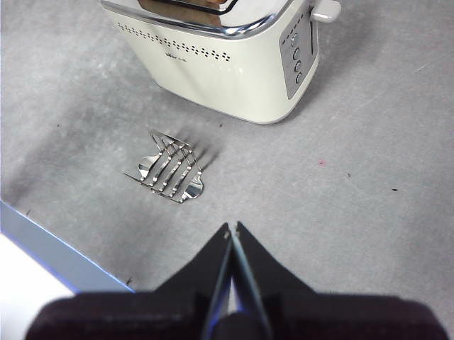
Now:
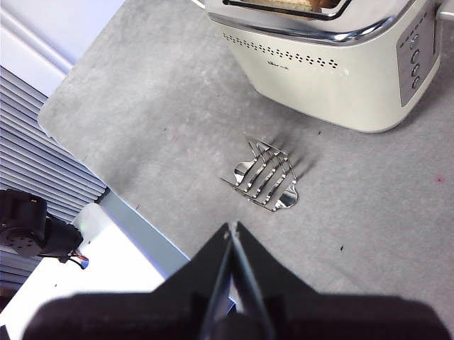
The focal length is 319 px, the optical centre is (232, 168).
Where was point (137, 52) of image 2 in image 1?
[22, 42]
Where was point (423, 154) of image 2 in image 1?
[308, 141]
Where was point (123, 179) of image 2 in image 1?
[9, 183]
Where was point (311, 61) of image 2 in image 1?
[206, 54]
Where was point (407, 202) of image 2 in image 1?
[297, 184]
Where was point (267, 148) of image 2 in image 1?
[171, 141]
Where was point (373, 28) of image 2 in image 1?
[258, 24]
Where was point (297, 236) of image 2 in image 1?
[204, 225]
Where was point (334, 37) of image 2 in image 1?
[225, 30]
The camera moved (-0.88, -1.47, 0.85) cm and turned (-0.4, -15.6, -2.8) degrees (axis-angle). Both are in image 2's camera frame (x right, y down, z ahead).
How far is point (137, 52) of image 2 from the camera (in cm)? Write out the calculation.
Match in image 1: (22, 42)
Lens distortion: small
With the camera's turn undone = (22, 42) rotated by (0.4, 15.6, 2.8) degrees = (135, 48)
Shift in y = 48 - 52 = -4 px, too small to triangulate
Depth by eye ≈ 77.4 cm
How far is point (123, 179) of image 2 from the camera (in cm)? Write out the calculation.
Match in image 1: (9, 183)
Lens distortion: small
With the camera's turn undone = (9, 183) rotated by (0.4, 15.6, 2.8) degrees = (120, 171)
Shift in y = 171 - 179 = -8 px, too small to triangulate
Depth by eye ≈ 60.6 cm
